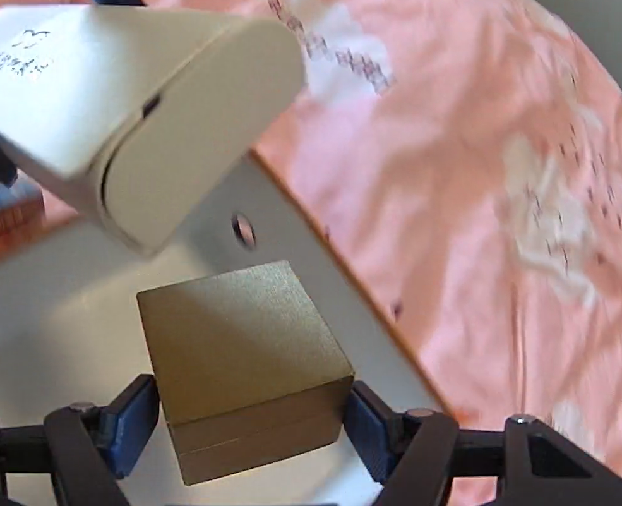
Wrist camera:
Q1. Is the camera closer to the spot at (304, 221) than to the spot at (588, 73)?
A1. yep

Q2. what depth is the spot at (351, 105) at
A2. 444 millimeters

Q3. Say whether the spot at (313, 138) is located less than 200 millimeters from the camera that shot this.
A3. nope

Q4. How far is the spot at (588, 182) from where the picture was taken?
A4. 574 millimeters

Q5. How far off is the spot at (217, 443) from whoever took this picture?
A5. 113 millimeters

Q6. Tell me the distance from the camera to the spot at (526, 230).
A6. 514 millimeters

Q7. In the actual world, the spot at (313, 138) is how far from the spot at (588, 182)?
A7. 407 millimeters

